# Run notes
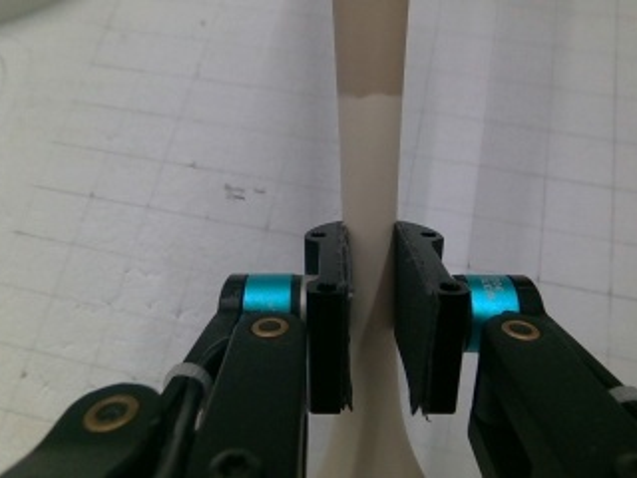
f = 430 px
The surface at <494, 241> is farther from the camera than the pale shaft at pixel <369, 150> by 2.5 in.
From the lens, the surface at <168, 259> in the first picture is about 6.3 in away.
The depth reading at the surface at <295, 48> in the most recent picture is 7.2 in.
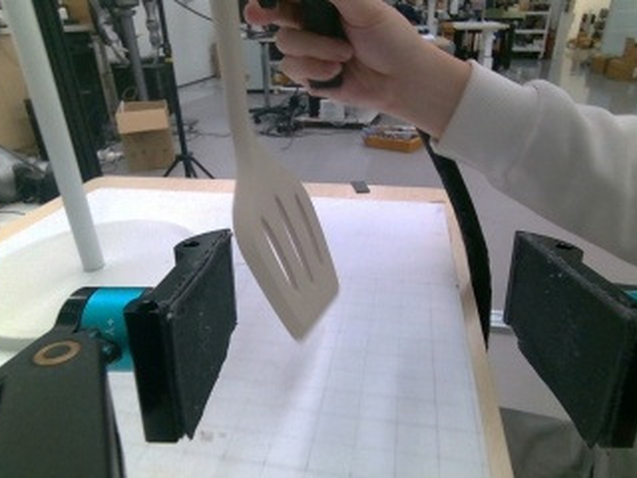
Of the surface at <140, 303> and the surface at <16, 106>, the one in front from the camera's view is the surface at <140, 303>.
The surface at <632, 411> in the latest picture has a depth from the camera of 2.6 in.
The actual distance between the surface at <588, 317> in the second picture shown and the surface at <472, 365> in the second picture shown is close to 9.9 in.
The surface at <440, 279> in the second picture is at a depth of 15.8 in.
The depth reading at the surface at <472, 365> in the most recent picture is 12.0 in.
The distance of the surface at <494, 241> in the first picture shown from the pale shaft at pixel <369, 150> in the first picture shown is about 3.3 in.
